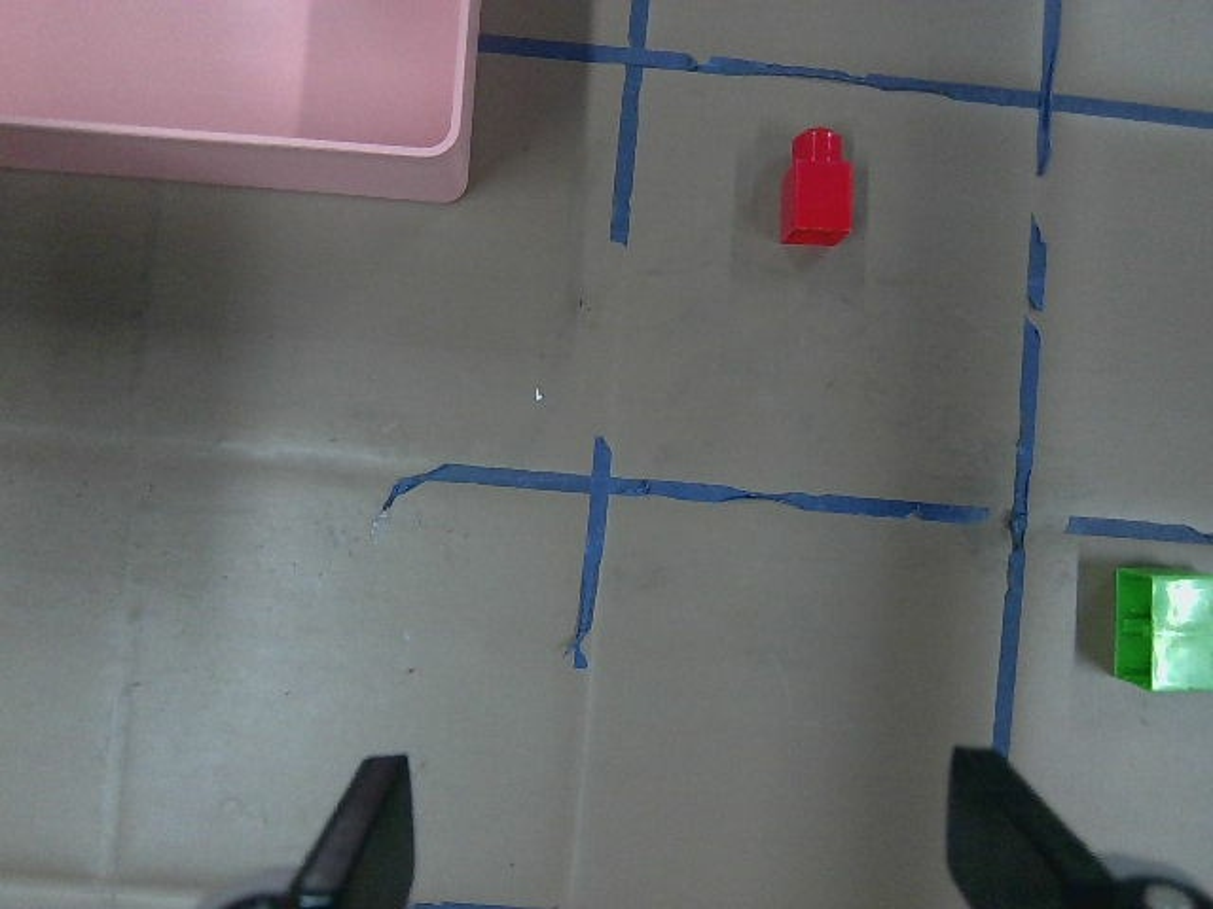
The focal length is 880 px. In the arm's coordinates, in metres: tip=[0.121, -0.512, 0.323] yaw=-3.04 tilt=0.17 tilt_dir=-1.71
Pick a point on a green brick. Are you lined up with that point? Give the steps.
Green brick: pixel (1164, 606)
Going straight down, the gripper lands at: (612, 601)
Error right in the picture ≈ 0.294 m
Error up in the picture ≈ -0.006 m
Picture right, in the arm's axes = (cos(yaw), sin(yaw)) = (cos(-3.04), sin(-3.04)) = (-0.995, -0.101)
Picture up, in the arm's axes = (-sin(yaw), cos(yaw)) = (0.101, -0.995)
Move = error right · picture right + error up · picture up = 0.294 · (-0.995, -0.101) + (-0.006) · (0.101, -0.995) = (-0.293, -0.024) m
New position = tip + move = (0.121, -0.512) + (-0.293, -0.024) = (-0.172, -0.536) m
Length of the move = √((-0.293)² + (-0.024)²) = 0.294 m
Lined up (within 0.02 m)? 0.294 ≥ 0.02, so no
